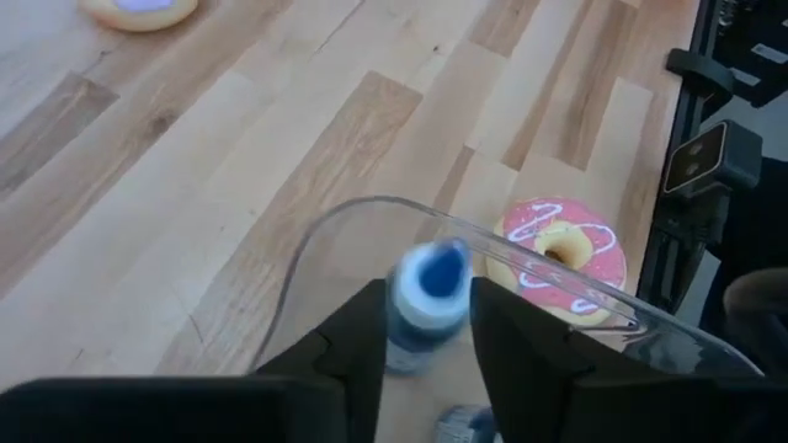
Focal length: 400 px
Query: Of the left or right border of the picture, which does the pink-iced donut seen at (550, 225) sit away from?
Result: Left
Query: Suppose the gripper grabbed at its current spot and missed the pink-iced donut seen at (550, 225); from the camera's view, was the pink-iced donut seen at (550, 225) to the left or right of the miss?
Result: Right
